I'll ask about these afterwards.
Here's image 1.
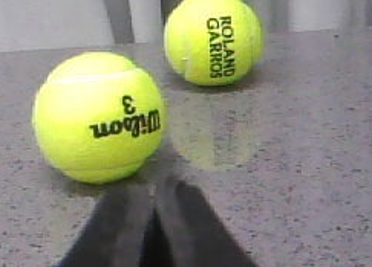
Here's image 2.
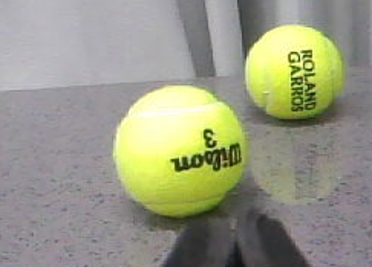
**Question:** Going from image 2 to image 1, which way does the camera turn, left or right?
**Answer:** right

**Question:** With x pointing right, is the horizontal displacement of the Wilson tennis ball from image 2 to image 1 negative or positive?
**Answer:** negative

